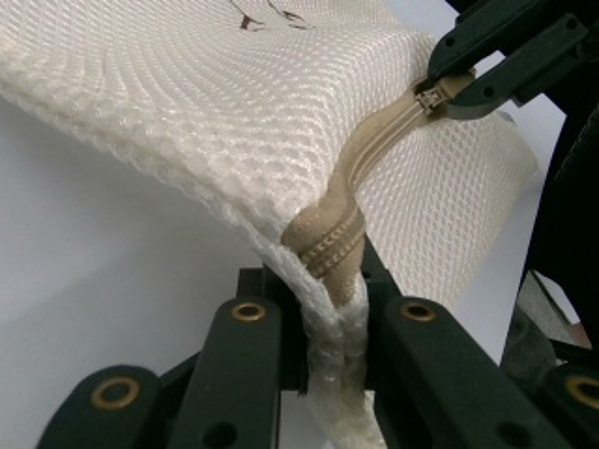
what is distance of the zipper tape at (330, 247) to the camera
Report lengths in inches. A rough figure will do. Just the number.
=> 3
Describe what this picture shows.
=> Black gripper jaws hold the corner of a white mesh bag while another black gripper holds the slider end of its tan zipper.
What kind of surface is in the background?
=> It is a plain, smooth white or pale grey surface.
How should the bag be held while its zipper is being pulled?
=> Grip one end firmly and pull steadily.
